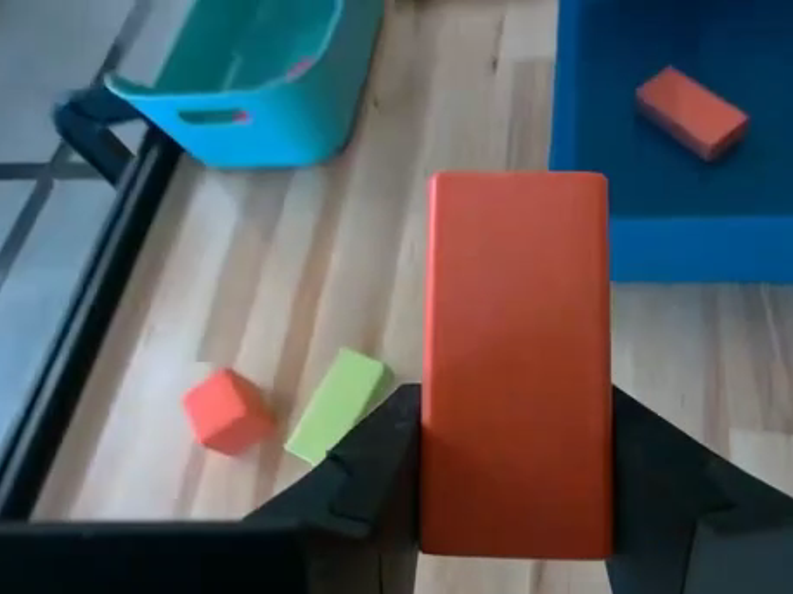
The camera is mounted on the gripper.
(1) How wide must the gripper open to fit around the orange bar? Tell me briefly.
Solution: 2.9 centimeters or so.
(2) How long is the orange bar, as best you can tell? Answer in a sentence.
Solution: I'd guess 6.1 centimeters.
